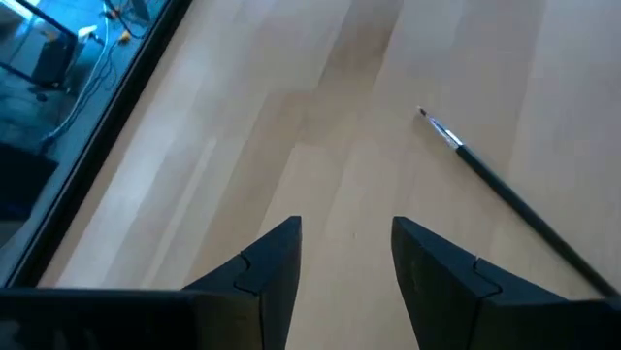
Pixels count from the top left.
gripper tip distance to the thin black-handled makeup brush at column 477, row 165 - 0.107 m
